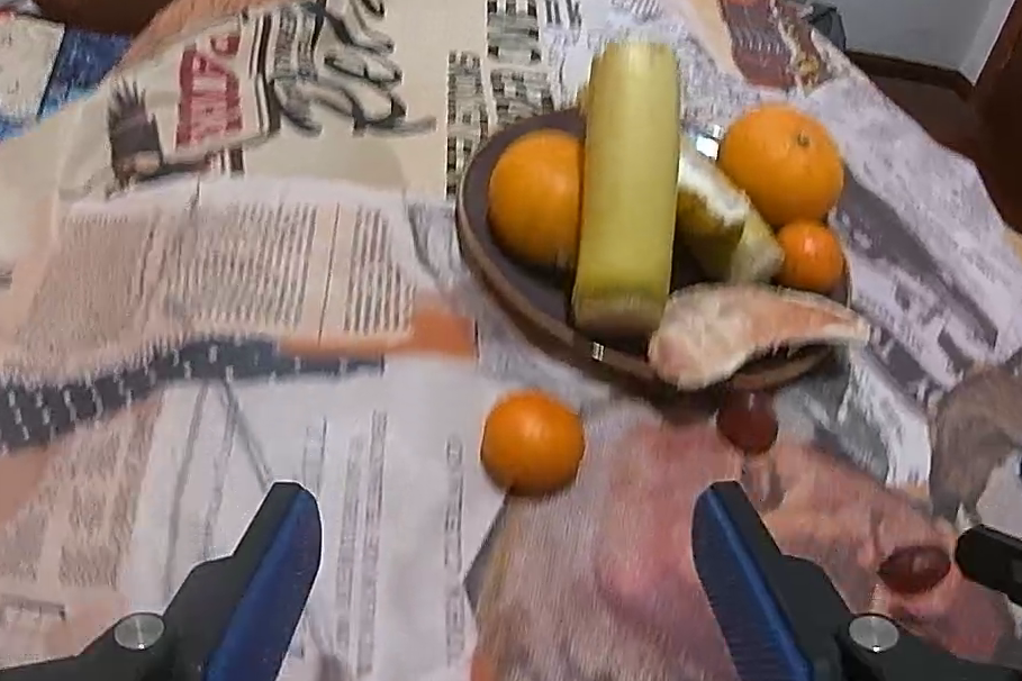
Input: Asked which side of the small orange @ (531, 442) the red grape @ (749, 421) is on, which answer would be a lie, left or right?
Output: Left.
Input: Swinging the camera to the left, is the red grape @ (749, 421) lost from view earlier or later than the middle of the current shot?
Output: Earlier.
